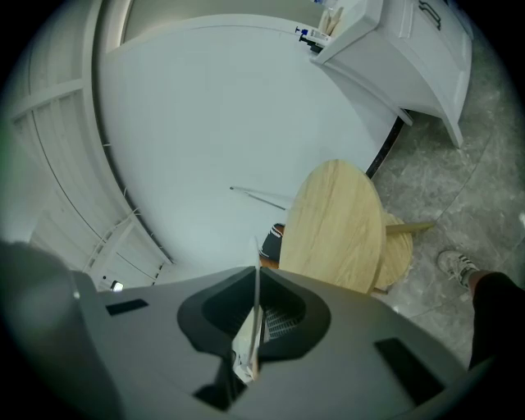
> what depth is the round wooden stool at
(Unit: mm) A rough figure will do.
264 mm.
